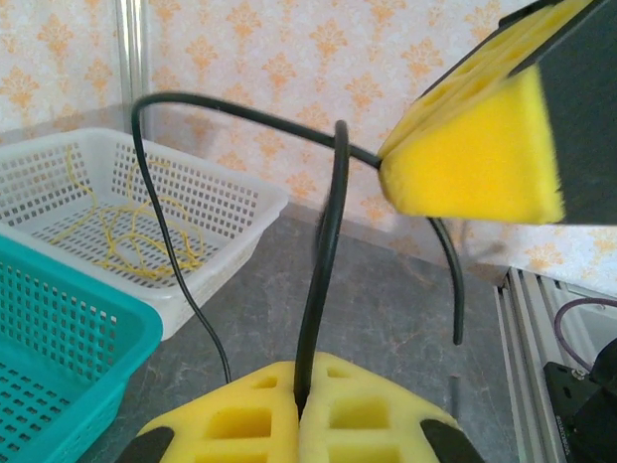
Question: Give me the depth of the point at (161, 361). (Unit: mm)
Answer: 389 mm.

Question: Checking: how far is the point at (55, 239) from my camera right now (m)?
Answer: 0.505 m.

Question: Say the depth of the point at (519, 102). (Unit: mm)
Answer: 80 mm.

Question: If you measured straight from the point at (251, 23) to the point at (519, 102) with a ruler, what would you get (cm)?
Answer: 63.2 cm.

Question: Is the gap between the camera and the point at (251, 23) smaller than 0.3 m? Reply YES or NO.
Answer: NO.

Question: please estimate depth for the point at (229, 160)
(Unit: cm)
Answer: 74.2 cm.

